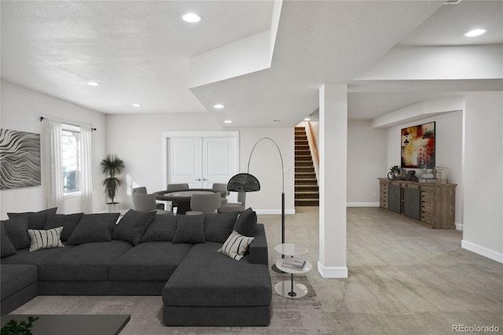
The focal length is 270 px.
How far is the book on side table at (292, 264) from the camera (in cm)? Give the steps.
Opposite edges: (282, 259), (305, 263)
Physical size ~ 25.9 cm
Apparent size = sqrt((305 - 282)**2 + (263 - 259)**2) = 23 px
Depth = focal length * physical size / apparent size = 270 * 25.9 / 23 = 304.0 cm
